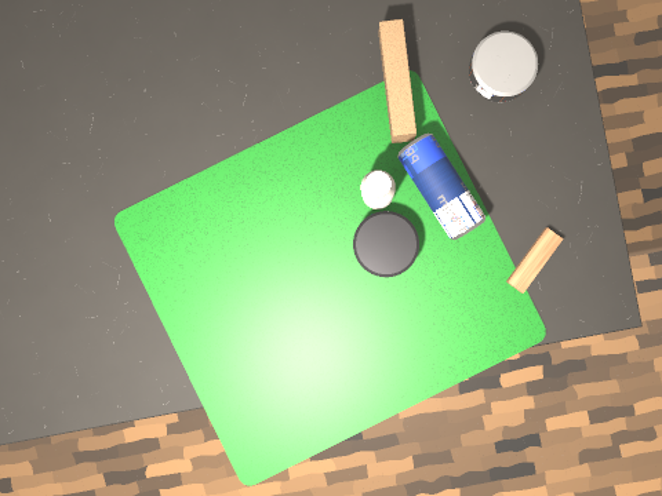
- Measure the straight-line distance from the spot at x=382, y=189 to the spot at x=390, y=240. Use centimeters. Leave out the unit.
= 8.4
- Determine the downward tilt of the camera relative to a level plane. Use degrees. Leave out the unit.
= 85
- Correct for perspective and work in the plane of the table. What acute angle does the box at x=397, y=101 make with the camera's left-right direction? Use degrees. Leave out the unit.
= 83
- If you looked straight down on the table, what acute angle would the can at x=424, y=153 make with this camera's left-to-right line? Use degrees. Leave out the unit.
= 57
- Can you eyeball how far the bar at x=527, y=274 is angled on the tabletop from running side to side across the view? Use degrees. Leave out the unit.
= 54
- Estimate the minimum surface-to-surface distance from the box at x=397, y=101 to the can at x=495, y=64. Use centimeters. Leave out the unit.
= 8.3
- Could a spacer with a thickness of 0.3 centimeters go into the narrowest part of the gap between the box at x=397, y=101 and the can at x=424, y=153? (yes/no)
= yes
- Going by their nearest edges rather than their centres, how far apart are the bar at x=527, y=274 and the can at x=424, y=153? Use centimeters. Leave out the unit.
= 7.5
